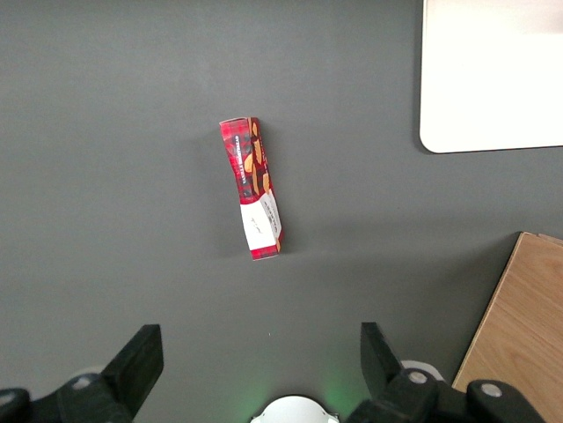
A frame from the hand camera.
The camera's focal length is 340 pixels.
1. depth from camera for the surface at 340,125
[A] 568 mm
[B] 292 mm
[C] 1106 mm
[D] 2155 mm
[A] 568 mm
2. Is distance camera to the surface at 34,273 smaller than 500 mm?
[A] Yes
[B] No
[B] No
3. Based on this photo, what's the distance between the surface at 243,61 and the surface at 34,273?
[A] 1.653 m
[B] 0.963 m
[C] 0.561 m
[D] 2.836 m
[C] 0.561 m
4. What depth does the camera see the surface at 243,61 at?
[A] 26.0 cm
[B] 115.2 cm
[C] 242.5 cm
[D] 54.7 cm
[D] 54.7 cm
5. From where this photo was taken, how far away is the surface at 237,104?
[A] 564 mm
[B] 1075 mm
[A] 564 mm
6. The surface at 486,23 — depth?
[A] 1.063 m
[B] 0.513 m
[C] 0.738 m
[B] 0.513 m
